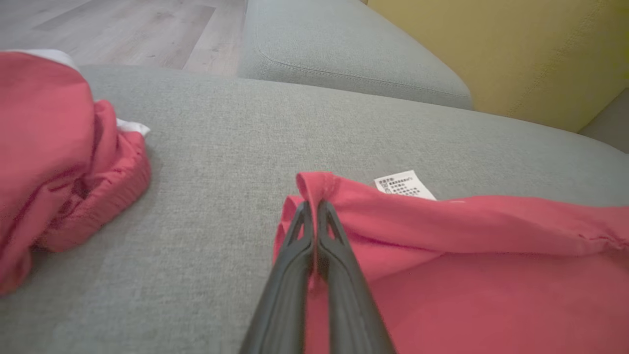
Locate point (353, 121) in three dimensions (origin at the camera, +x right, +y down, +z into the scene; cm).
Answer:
(4.1, -6.9, 25.1)

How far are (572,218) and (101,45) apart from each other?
5.147 ft

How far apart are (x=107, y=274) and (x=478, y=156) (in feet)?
1.030

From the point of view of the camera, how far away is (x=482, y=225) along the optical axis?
0.128 m

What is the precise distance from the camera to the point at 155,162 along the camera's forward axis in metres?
0.160

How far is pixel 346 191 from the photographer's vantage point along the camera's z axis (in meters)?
0.117

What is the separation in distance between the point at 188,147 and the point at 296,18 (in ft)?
1.831

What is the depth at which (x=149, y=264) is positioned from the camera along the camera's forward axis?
116 millimetres

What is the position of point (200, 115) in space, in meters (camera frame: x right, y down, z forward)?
(-0.100, -0.063, 0.208)

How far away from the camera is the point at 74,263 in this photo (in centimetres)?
10.9

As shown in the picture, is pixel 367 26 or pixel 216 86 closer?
pixel 216 86

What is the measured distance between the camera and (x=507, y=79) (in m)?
0.553

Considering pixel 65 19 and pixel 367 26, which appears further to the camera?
pixel 65 19

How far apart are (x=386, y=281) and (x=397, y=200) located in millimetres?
46

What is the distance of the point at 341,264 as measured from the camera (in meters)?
0.071

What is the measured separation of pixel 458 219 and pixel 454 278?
3.9cm

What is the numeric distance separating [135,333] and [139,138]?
10.3 centimetres

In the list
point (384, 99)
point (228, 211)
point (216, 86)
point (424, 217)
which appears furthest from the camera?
point (384, 99)

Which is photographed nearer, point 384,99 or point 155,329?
point 155,329

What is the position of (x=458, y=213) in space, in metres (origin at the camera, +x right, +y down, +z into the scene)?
(0.076, 0.013, 0.126)

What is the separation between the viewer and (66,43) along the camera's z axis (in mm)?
978

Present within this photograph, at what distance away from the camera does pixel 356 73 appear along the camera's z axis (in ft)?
1.583

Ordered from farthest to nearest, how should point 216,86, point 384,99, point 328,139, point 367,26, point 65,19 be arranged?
point 65,19, point 367,26, point 384,99, point 216,86, point 328,139
